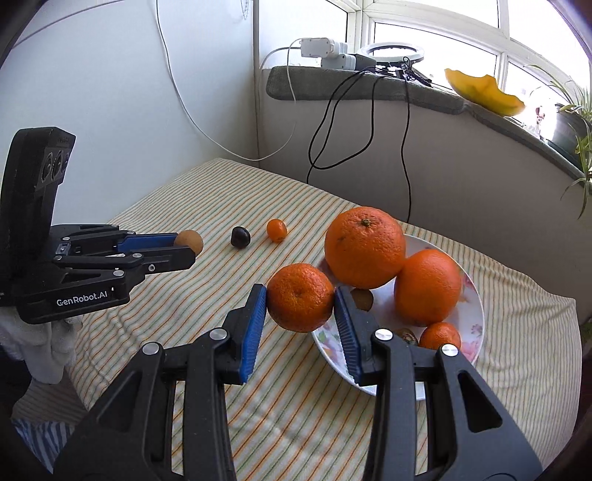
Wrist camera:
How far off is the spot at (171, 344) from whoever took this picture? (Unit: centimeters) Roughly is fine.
17 centimeters
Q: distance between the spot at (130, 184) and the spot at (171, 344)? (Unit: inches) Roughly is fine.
12 inches
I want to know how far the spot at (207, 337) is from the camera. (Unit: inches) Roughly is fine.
3 inches
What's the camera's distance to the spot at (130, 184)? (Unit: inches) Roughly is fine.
13 inches
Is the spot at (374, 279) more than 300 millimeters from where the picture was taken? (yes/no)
No
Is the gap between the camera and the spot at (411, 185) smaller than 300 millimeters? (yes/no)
No
